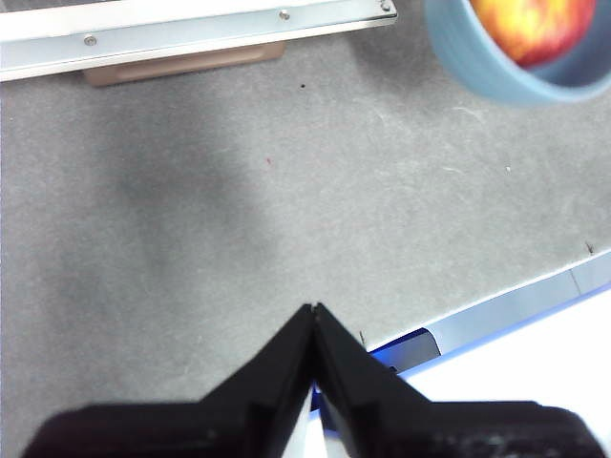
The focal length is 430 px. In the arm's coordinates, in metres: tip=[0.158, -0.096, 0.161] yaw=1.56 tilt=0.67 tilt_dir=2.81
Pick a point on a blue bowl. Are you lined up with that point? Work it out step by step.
Blue bowl: pixel (470, 54)
Going straight down, the gripper lands at: (254, 335)
Offset right in the picture ≈ 0.108 m
Offset up in the picture ≈ 0.155 m
Picture right, in the arm's axes = (cos(yaw), sin(yaw)) = (cos(1.56), sin(1.56)) = (0.011, 1.000)
Picture up, in the arm's axes = (-sin(yaw), cos(yaw)) = (-1.000, 0.011)
Move = offset right · picture right + offset up · picture up = 0.108 · (0.011, 1.000) + 0.155 · (-1.000, 0.011) = (-0.154, 0.110) m
New position = tip + move = (0.158, -0.096) + (-0.154, 0.110) = (0.004, 0.014) m
Distance to move = √((-0.154)² + 0.110²) = 0.189 m
Lined up (within 0.02 m)? 0.189 ≥ 0.02, so no
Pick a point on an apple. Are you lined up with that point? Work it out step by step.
Apple: pixel (536, 31)
Going straight down, the gripper lands at: (254, 335)
Offset right in the picture ≈ 0.157 m
Offset up in the picture ≈ 0.181 m
Picture right, in the arm's axes = (cos(yaw), sin(yaw)) = (cos(1.56), sin(1.56)) = (0.011, 1.000)
Picture up, in the arm's axes = (-sin(yaw), cos(yaw)) = (-1.000, 0.011)
Move = offset right · picture right + offset up · picture up = 0.157 · (0.011, 1.000) + 0.181 · (-1.000, 0.011) = (-0.179, 0.159) m
New position = tip + move = (0.158, -0.096) + (-0.179, 0.159) = (-0.021, 0.063) m
Distance to move = √((-0.179)² + 0.159²) = 0.239 m
Lined up (within 0.02 m)? 0.239 ≥ 0.02, so no
